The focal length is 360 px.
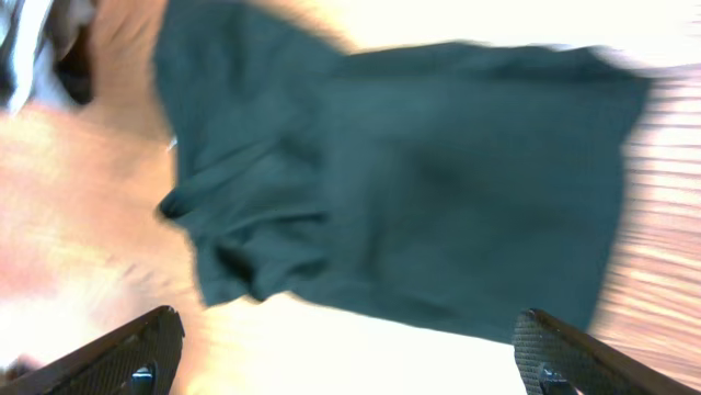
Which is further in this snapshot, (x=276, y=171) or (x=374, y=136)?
(x=276, y=171)

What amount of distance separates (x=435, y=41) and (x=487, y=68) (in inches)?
1.66

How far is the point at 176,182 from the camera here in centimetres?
36.9

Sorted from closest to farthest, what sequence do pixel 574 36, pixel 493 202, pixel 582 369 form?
pixel 582 369
pixel 574 36
pixel 493 202

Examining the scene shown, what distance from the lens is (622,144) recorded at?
227 mm

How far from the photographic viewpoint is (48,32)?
1.098ft

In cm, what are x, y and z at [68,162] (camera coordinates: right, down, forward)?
(-35.2, -4.2, 44.3)

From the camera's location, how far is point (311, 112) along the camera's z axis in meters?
0.304

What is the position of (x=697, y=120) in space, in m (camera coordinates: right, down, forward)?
(0.209, -0.045, 0.211)

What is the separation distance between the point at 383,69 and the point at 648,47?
165mm

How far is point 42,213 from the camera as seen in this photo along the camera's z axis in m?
0.491

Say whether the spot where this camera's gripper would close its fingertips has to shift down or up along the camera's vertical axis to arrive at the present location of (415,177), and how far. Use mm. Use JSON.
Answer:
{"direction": "up", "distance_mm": 50}

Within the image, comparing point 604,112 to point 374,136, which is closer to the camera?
point 604,112

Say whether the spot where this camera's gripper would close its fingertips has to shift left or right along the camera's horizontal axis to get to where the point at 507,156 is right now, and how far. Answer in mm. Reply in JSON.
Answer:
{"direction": "right", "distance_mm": 115}

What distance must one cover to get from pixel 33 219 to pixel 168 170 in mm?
289

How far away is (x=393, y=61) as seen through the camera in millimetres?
269

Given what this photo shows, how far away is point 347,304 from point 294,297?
5.9cm

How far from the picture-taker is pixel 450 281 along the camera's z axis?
292mm

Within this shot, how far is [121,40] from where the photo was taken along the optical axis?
1.197ft

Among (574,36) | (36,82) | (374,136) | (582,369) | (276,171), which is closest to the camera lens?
(582,369)

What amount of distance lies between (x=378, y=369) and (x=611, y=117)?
281 millimetres

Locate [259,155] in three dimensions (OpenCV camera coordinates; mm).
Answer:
(-83, -38, 334)

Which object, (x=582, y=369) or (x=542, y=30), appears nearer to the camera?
(x=582, y=369)

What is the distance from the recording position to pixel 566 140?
239 millimetres

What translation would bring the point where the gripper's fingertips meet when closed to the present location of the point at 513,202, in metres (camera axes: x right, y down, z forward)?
(0.122, -0.030, 0.166)

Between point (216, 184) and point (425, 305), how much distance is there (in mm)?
228

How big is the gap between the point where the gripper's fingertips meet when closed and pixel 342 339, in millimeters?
274
